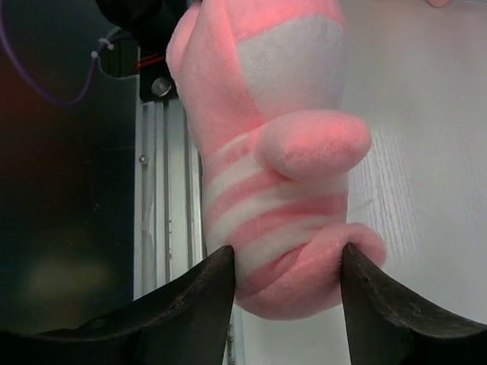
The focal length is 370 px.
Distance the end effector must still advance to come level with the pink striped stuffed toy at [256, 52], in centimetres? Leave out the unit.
5.1
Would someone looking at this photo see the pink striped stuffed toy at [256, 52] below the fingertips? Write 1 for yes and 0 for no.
0
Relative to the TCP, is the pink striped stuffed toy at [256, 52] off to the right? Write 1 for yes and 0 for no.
0
